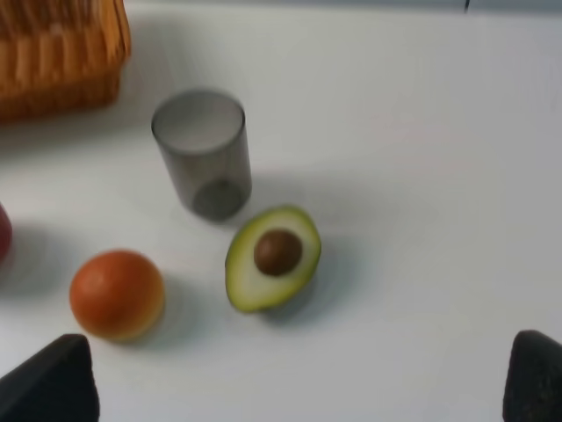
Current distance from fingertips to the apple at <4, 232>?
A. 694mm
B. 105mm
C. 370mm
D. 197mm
C
